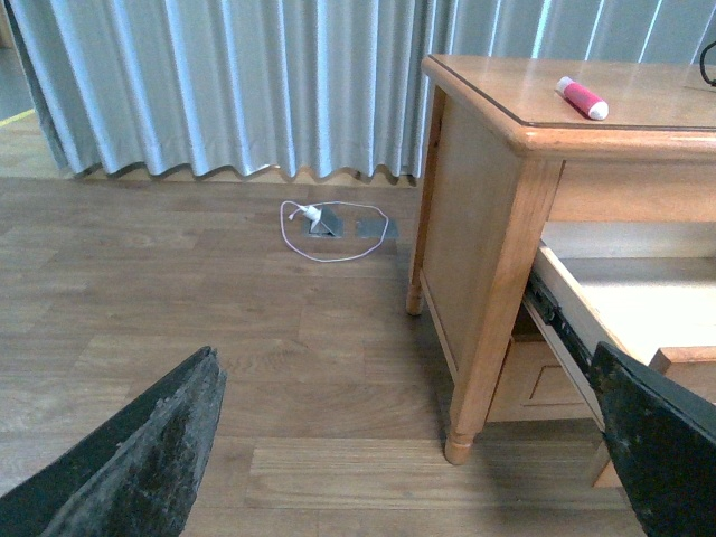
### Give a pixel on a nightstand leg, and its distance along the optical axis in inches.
[461, 442], 25.6 in

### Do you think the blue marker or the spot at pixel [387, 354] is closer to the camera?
Can't see any blue marker

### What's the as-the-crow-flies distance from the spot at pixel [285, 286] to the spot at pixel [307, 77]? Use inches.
30.3

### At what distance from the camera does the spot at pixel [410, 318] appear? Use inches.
39.6

